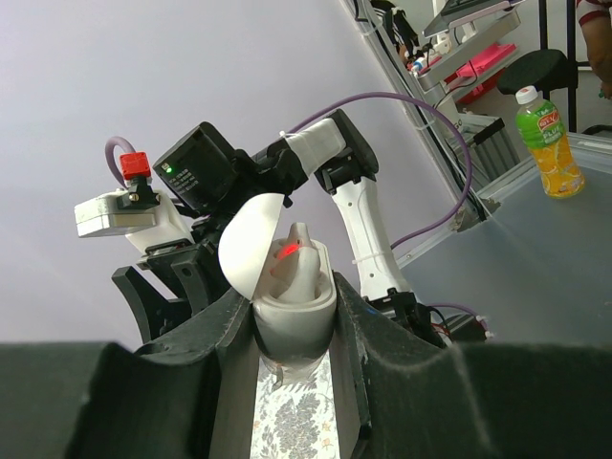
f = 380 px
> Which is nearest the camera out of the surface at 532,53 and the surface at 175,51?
That would be the surface at 175,51.
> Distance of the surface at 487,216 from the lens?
I'd say 31.6 inches.
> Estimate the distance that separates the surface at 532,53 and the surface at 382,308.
~69.1 inches
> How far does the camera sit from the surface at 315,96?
28.3 inches.
